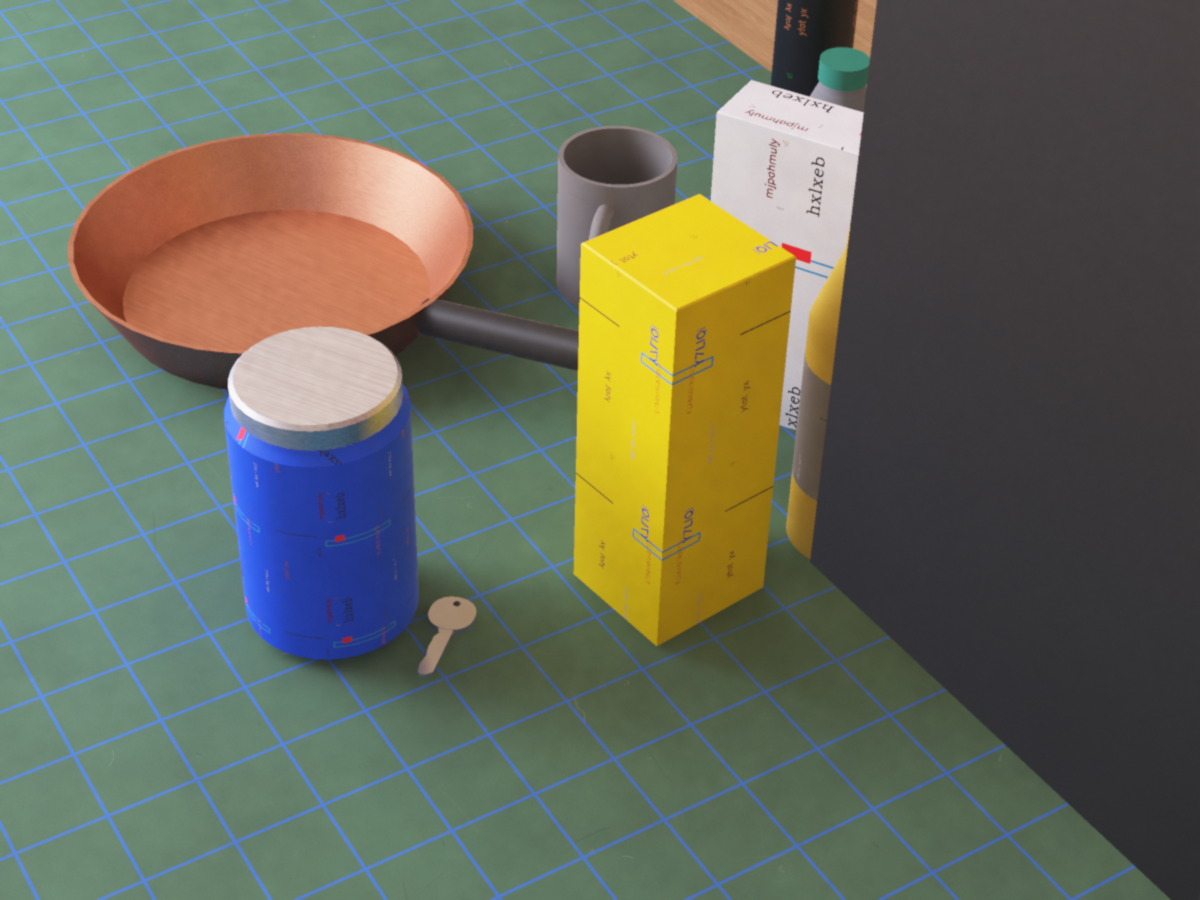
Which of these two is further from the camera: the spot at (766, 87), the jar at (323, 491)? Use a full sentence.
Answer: Of the spot at (766, 87) and the jar at (323, 491), the one farther from the camera is the spot at (766, 87).
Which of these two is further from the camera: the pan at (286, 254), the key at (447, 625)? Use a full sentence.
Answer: Of the pan at (286, 254) and the key at (447, 625), the one farther from the camera is the pan.
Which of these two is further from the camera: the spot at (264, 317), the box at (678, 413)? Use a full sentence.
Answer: Of the spot at (264, 317) and the box at (678, 413), the one farther from the camera is the spot at (264, 317).
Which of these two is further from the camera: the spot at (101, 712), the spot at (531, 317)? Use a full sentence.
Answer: Of the spot at (101, 712) and the spot at (531, 317), the one farther from the camera is the spot at (531, 317).
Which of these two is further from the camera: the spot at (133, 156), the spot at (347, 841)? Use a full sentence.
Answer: Of the spot at (133, 156) and the spot at (347, 841), the one farther from the camera is the spot at (133, 156).
